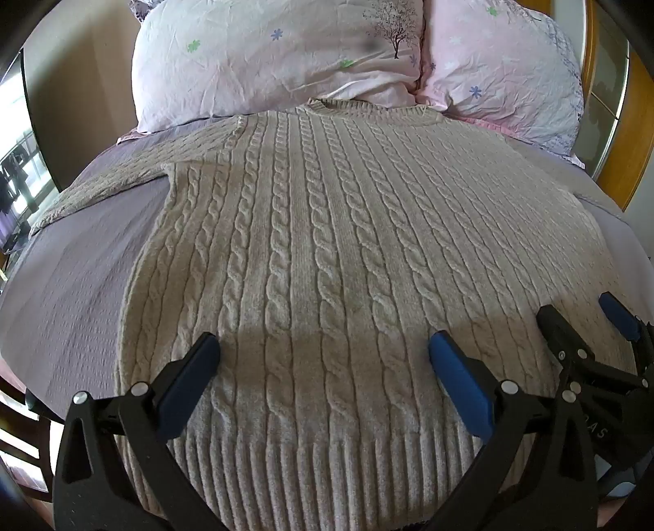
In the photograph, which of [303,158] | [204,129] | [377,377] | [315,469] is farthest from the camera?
[204,129]

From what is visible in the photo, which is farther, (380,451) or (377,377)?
(377,377)

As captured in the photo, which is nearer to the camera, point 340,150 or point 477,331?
point 477,331

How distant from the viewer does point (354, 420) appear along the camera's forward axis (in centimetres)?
8.9

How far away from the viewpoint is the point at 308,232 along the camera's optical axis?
15.3 cm

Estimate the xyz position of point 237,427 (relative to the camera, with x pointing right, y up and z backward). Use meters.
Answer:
(-0.037, -0.068, -0.084)

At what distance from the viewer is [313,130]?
26.6 centimetres

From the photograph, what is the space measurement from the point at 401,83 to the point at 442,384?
1.350ft

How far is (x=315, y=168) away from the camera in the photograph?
204 millimetres

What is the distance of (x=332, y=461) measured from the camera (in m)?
0.078

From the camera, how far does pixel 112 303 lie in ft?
0.408

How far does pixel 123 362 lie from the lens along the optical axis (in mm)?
87

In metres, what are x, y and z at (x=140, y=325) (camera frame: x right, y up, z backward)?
(-0.098, -0.031, -0.103)

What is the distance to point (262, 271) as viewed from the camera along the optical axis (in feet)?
0.440

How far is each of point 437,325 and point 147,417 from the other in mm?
126

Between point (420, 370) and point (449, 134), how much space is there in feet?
1.033

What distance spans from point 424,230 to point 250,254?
0.111m
